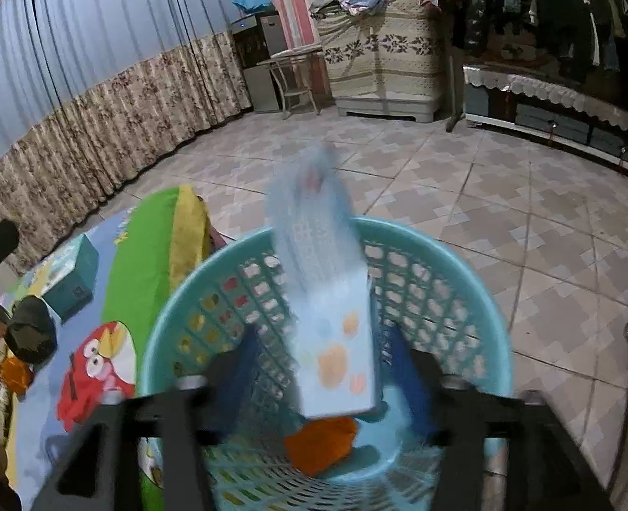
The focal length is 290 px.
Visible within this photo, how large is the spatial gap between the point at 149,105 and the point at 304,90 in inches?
54.65

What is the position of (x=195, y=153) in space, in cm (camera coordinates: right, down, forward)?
(-99.1, -84.7, 213.9)

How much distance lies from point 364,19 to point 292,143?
0.963 meters

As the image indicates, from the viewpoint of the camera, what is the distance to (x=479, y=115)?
1.406 metres

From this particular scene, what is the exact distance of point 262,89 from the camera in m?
2.390

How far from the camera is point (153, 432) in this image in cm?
6.0

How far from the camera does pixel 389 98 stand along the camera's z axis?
5.342ft

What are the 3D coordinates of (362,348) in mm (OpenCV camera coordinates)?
(22, 41, 123)

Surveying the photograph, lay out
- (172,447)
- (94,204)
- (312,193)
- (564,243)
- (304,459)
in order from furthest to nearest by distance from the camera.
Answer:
(94,204), (564,243), (304,459), (312,193), (172,447)

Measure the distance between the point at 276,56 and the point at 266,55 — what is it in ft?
0.776

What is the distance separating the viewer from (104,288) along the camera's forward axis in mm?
280

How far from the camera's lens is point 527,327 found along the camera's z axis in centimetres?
58.7

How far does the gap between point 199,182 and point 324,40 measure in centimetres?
129.4

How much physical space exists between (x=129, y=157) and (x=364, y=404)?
2.659m

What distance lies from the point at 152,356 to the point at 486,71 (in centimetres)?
186.4

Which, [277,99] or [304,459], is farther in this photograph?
[277,99]

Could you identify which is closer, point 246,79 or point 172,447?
point 172,447

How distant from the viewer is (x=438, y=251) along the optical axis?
0.635ft

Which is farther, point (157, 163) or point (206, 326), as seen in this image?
point (157, 163)

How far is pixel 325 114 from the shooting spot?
2086 millimetres

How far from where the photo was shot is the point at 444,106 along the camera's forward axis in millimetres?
1636

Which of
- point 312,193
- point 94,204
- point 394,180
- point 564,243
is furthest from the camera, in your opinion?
point 94,204

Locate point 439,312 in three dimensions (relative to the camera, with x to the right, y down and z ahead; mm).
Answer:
(102, 47, 215)
